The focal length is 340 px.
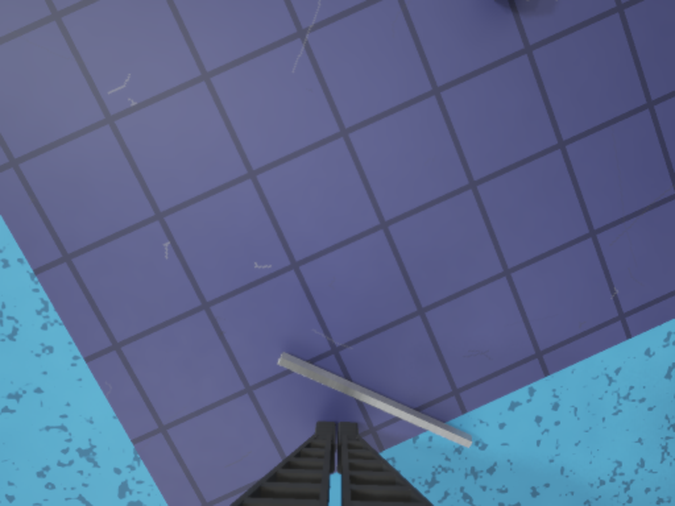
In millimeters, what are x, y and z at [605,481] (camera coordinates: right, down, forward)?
(104, 89, 132)

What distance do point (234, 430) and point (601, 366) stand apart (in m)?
0.137

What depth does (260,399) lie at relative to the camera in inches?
4.73

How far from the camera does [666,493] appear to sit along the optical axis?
134 mm

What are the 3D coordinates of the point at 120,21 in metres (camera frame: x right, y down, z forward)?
(-0.067, -0.071, 0.105)

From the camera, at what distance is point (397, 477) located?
0.272 feet

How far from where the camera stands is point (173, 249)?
0.113 m

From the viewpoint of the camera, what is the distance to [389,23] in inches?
4.29

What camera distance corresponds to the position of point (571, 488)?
0.431 ft

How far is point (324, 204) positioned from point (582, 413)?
12.4 centimetres

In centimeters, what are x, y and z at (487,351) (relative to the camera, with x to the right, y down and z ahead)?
(5.4, 3.5, 12.3)

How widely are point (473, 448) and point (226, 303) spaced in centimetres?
10.6

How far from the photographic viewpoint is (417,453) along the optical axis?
0.414ft

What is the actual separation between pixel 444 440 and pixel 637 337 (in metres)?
0.081

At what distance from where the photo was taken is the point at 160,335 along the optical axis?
116 mm

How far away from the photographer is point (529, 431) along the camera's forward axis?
0.128 meters
